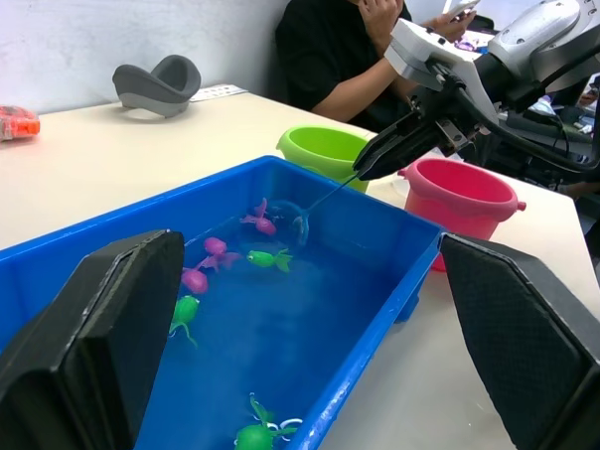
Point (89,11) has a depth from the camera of 63 centimetres.
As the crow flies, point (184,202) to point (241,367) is 13 centimetres.
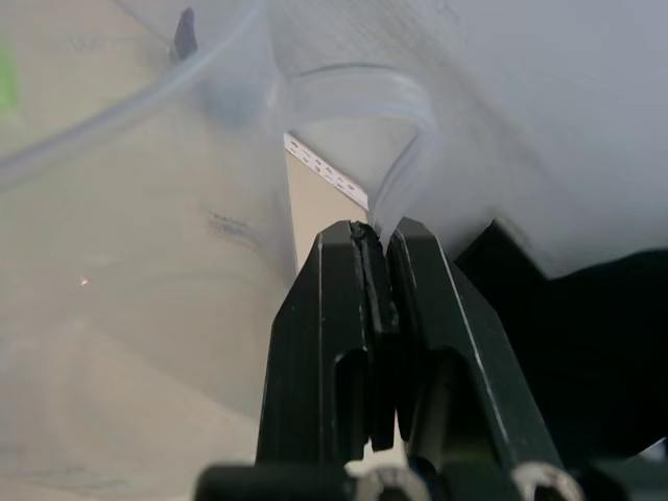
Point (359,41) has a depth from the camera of 53 centimetres.
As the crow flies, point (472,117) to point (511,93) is 6 centimetres.
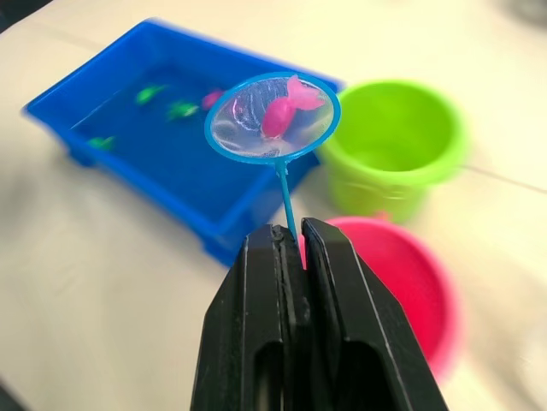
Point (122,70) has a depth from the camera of 43 centimetres.
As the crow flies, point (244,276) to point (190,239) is 28 centimetres.
